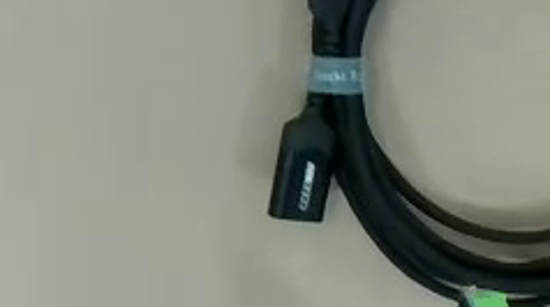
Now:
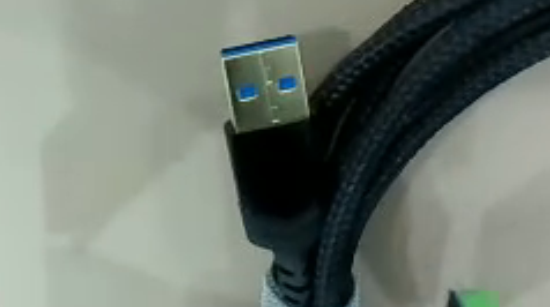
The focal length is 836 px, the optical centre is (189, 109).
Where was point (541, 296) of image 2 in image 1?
[467, 92]
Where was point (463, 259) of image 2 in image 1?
[420, 62]
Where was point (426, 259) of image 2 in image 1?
[399, 60]
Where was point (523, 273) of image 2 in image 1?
[455, 75]
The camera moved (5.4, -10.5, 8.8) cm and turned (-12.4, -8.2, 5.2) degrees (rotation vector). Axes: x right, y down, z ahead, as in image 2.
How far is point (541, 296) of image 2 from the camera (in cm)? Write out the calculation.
In image 1: (467, 92)
Lens distortion: too large to triangulate
Estimated depth ≈ 14.8 cm
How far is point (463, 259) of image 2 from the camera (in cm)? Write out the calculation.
In image 1: (420, 62)
Lens distortion: too large to triangulate
Estimated depth ≈ 14.8 cm
